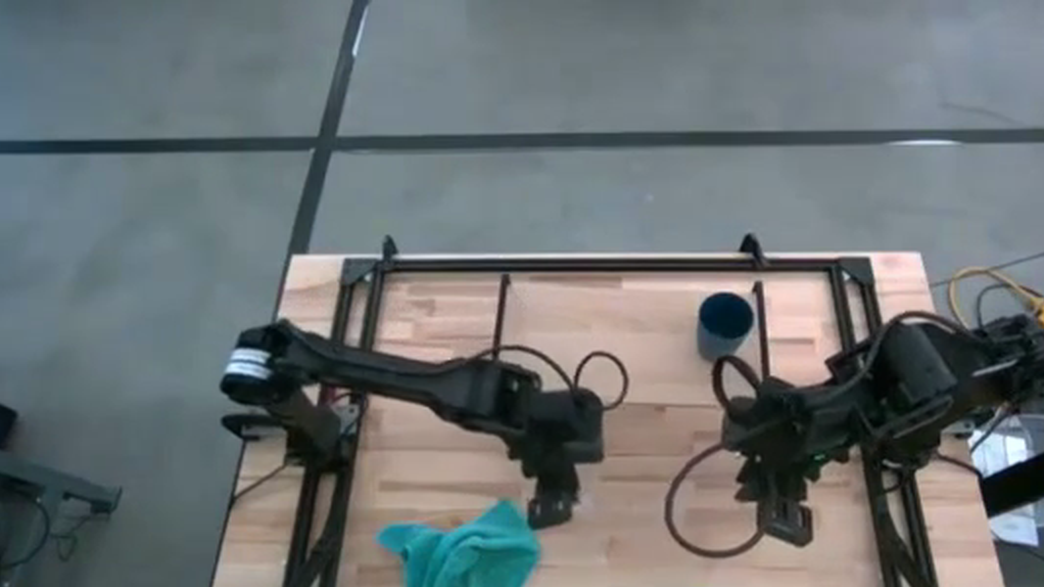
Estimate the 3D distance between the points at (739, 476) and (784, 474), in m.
0.089
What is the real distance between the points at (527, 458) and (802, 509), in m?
0.327
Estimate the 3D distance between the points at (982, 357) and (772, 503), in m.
0.222
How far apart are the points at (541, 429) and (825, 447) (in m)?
0.313
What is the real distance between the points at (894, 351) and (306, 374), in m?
0.552
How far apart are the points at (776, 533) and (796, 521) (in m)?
0.022
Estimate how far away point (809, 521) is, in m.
0.583
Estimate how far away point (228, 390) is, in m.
0.672
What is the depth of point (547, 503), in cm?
74.9
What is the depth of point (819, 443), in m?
0.504
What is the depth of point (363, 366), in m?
0.653
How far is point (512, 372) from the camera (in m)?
0.711
